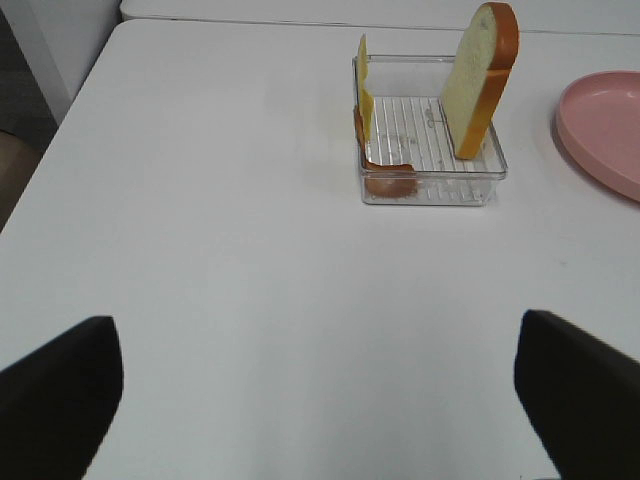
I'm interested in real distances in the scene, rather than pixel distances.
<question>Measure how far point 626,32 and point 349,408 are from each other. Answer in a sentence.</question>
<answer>It comes to 0.676 meters.</answer>
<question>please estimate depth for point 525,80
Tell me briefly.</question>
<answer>About 0.624 meters from the camera.</answer>
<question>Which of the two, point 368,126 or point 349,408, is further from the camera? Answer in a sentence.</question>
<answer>Point 368,126 is the more distant one.</answer>
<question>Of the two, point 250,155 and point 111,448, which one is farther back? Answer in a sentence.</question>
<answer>Point 250,155 sits farther back.</answer>
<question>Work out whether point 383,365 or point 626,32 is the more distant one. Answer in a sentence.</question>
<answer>Point 626,32 is farther.</answer>
